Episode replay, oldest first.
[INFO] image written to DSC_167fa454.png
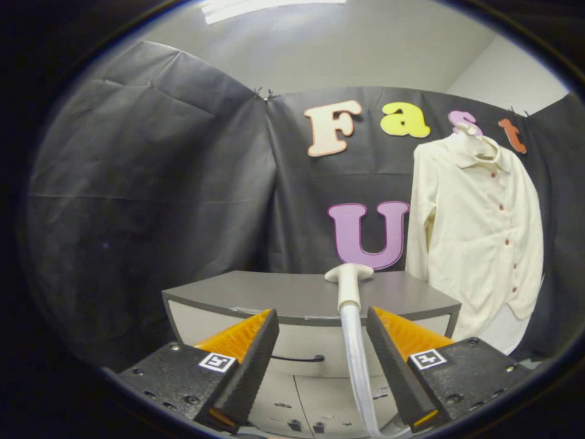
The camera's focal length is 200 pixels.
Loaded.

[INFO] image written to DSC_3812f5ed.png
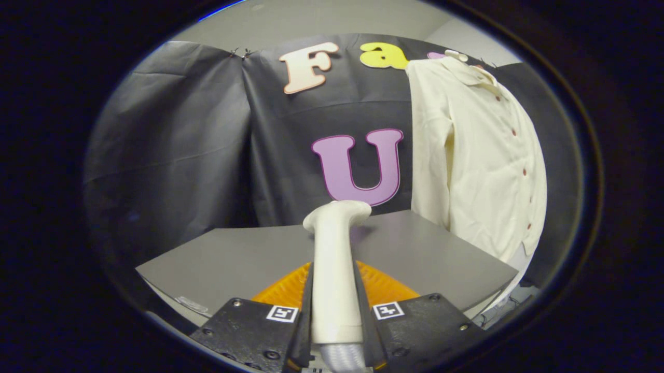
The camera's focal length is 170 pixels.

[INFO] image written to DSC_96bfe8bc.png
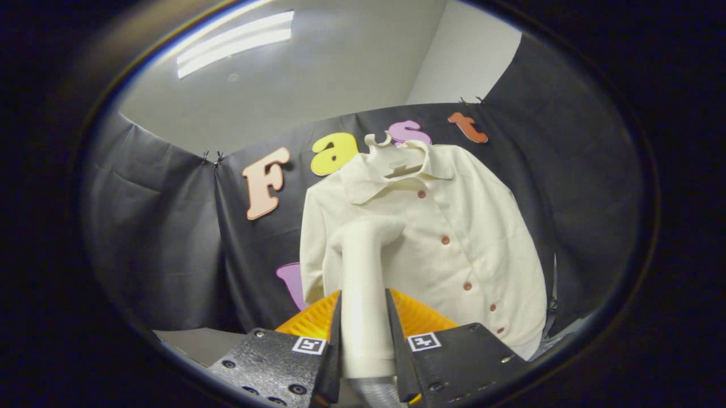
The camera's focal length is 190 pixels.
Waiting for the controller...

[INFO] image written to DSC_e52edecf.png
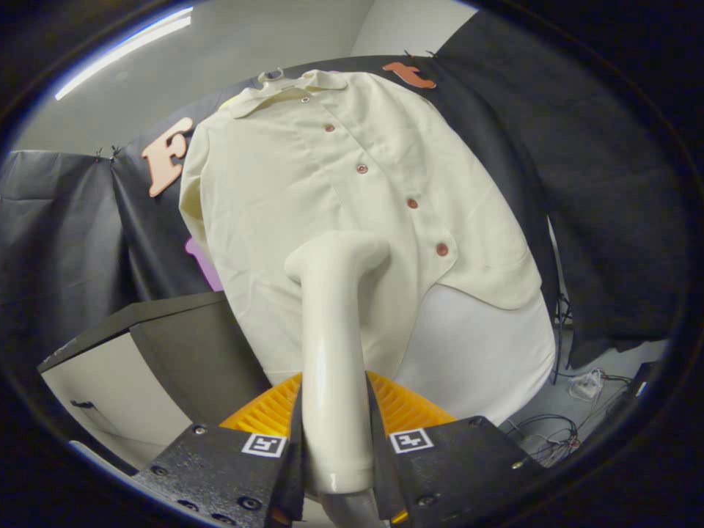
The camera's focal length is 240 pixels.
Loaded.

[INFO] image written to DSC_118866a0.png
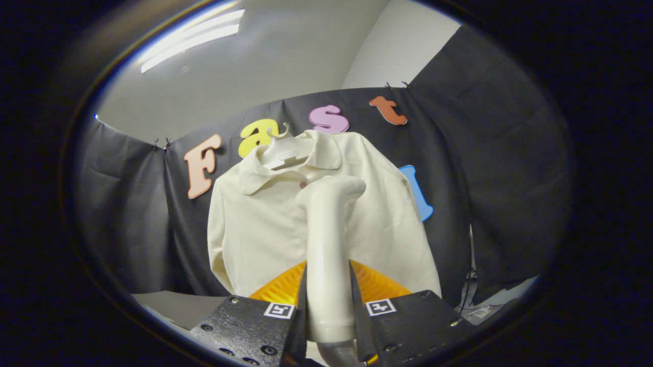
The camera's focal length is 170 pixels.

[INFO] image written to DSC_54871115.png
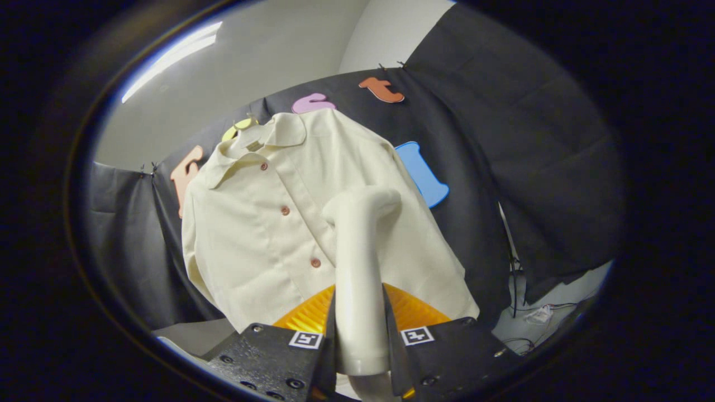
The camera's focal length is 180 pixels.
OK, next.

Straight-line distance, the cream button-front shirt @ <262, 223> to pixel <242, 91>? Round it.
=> Straight line: 2.25 m.
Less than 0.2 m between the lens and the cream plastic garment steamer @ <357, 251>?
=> yes
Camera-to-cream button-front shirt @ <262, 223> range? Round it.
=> Roughly 0.24 m from the viewpoint.
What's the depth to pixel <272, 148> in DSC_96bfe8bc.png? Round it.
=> I'd estimate 0.83 m.
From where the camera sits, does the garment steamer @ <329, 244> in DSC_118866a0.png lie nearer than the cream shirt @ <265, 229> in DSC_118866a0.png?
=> yes
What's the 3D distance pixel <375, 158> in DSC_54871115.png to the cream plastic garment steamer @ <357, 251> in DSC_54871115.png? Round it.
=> Around 0.21 m, point to point.
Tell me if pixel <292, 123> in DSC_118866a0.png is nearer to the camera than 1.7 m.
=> yes
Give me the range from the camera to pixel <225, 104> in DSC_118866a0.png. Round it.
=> 1.58 m from the camera.
